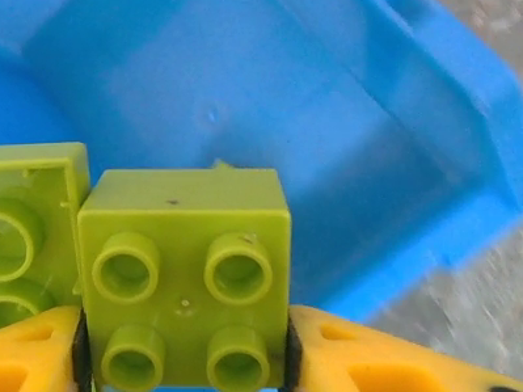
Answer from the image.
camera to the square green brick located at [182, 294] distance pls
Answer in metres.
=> 0.081 m
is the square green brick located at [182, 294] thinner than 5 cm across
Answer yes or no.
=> Yes
